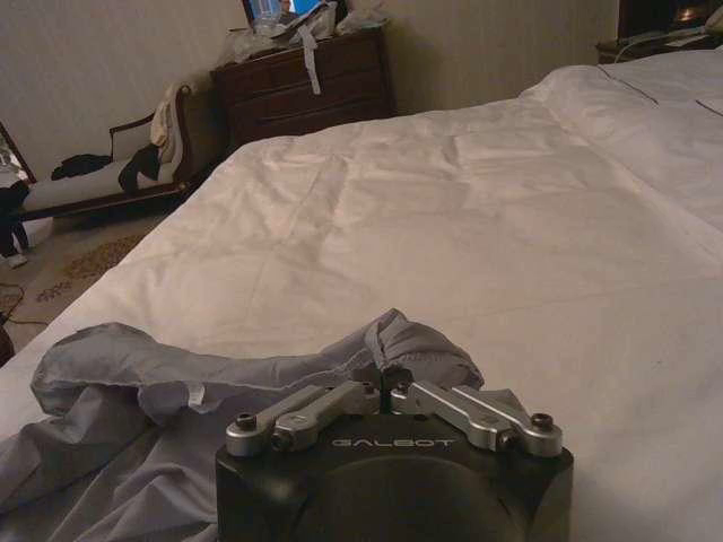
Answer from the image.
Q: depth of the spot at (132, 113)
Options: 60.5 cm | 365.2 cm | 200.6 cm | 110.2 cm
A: 365.2 cm
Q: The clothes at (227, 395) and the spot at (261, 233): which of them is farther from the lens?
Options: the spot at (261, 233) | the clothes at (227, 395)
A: the spot at (261, 233)
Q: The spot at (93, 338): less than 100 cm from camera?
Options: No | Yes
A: Yes
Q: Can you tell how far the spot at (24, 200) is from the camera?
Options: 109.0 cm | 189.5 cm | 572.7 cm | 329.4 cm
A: 329.4 cm
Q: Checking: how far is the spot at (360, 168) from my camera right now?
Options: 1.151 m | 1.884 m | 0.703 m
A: 1.151 m
